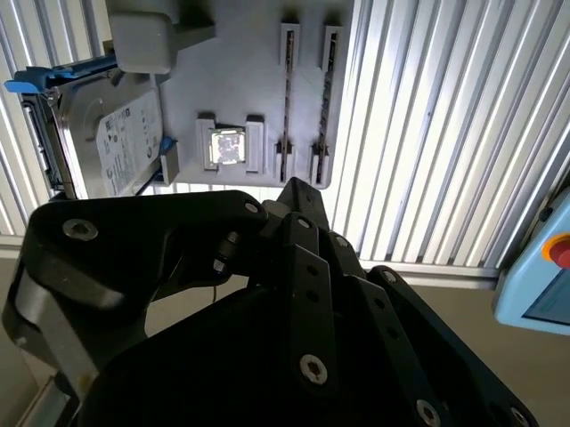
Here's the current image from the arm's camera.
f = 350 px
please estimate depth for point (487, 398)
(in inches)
approximately 3 inches

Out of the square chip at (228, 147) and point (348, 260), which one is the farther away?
the square chip at (228, 147)

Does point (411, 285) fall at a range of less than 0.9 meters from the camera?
yes

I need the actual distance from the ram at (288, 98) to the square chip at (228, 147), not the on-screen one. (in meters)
approximately 0.07 meters

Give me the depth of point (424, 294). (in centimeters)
approximately 47 centimeters

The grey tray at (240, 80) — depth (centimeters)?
approximately 32 centimeters

